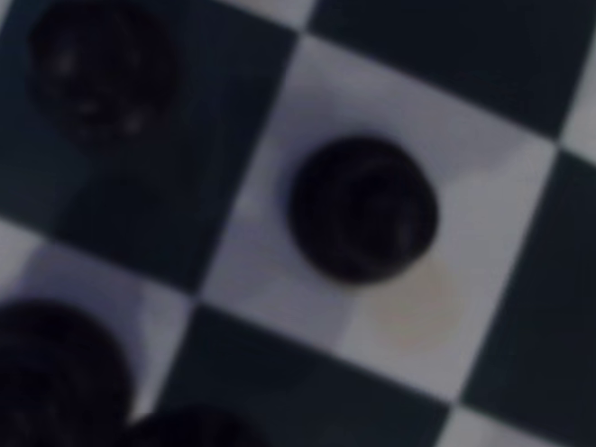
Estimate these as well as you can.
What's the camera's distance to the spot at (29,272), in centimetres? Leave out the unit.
14.4
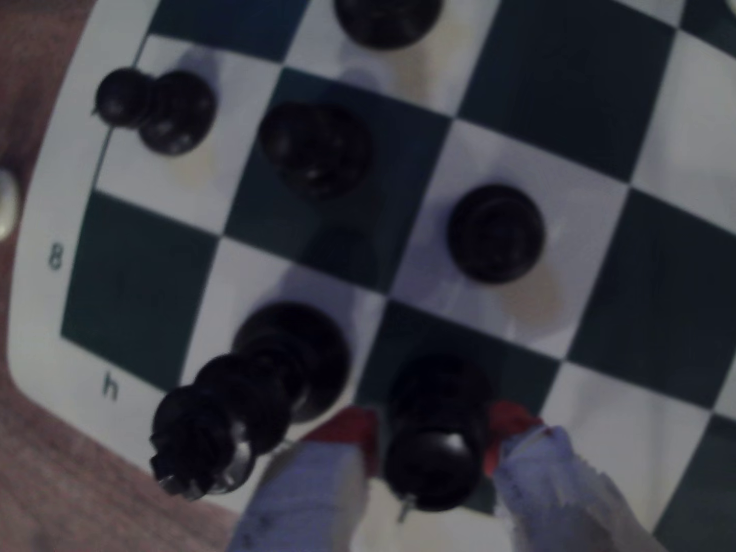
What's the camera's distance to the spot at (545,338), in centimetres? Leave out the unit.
12.2
